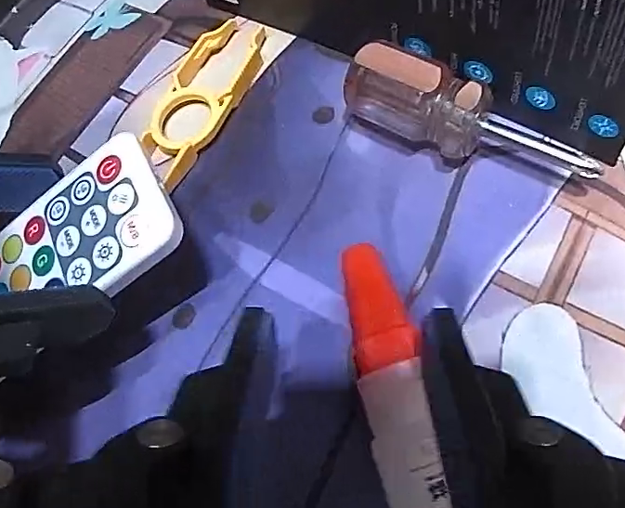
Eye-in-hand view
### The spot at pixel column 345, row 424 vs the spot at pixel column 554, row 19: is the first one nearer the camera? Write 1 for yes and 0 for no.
0

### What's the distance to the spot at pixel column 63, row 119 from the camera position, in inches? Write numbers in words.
Eight inches

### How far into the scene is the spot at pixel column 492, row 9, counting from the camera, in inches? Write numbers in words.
Five inches

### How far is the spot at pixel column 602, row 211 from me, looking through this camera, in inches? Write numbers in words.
Six inches

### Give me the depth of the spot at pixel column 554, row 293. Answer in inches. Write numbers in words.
Six inches

